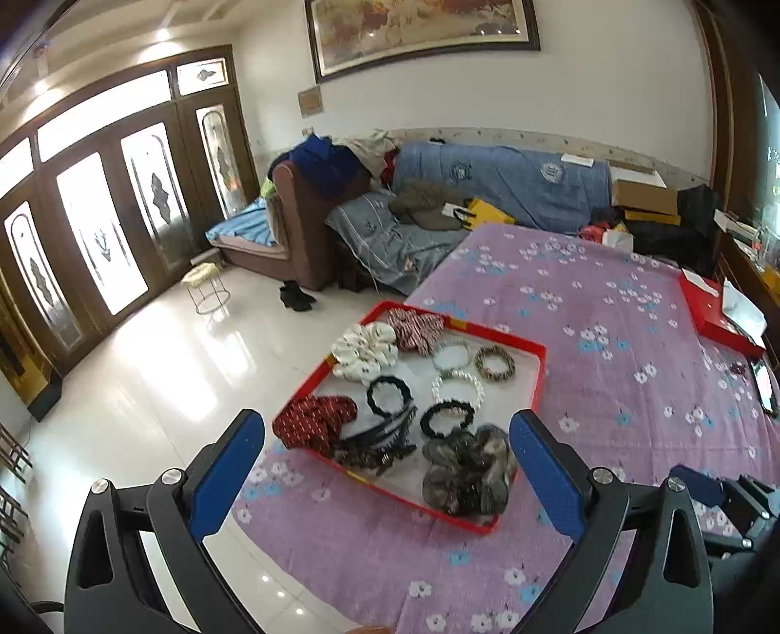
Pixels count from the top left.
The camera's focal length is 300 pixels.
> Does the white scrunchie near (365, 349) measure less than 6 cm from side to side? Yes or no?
No
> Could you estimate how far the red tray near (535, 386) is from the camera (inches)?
~13.9 in
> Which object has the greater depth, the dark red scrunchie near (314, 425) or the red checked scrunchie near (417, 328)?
The red checked scrunchie
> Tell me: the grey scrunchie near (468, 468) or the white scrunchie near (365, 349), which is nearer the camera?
The grey scrunchie
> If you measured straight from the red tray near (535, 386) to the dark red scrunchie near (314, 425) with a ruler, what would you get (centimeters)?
~27.6 cm
